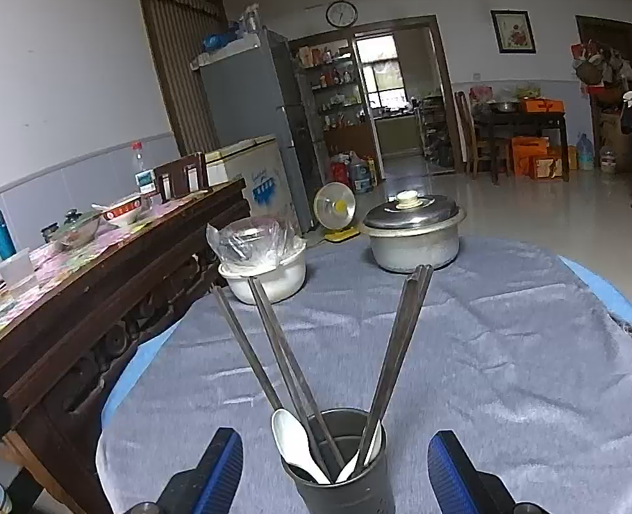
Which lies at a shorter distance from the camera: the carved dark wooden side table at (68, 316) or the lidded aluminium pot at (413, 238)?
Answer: It looks like the carved dark wooden side table is nearer.
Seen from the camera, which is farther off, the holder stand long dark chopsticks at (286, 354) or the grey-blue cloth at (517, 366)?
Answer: The grey-blue cloth, I'd say.
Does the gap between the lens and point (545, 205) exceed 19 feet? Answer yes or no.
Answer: no
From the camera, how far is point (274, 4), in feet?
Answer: Around 14.0 feet.
